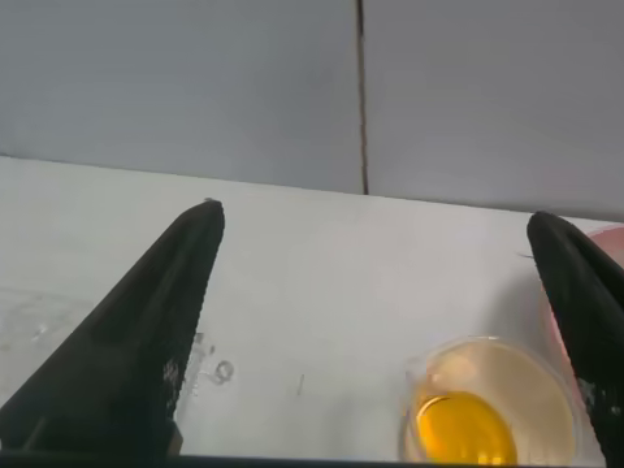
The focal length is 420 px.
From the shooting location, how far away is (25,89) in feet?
1.347

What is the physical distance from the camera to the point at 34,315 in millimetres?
381

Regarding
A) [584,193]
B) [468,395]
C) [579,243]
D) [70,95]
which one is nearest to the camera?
[579,243]

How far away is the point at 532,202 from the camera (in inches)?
14.74

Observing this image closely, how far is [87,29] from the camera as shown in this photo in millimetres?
338

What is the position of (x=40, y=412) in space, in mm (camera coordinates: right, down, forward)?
(-41, 27, 66)

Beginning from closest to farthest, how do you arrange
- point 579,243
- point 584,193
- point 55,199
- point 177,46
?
1. point 579,243
2. point 177,46
3. point 584,193
4. point 55,199

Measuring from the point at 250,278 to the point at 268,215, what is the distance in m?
0.071

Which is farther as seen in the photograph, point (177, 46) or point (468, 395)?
point (177, 46)

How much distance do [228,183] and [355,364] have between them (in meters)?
0.232

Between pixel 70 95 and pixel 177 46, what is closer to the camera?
pixel 177 46

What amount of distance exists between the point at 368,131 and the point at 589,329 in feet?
0.936

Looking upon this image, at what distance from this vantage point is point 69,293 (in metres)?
0.393

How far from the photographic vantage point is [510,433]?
279 millimetres

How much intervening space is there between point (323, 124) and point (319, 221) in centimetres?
9.4

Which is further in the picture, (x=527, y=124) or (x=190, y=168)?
(x=190, y=168)

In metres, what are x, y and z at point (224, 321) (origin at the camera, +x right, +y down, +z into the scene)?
(-0.073, 0.073, 0.357)

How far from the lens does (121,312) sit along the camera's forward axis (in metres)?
0.084

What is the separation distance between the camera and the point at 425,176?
1.243ft

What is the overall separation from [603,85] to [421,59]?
12.3 centimetres

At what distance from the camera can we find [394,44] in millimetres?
283

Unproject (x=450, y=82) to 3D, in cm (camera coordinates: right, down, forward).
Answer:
(9.9, -10.8, 29.6)

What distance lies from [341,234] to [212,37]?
7.61 inches
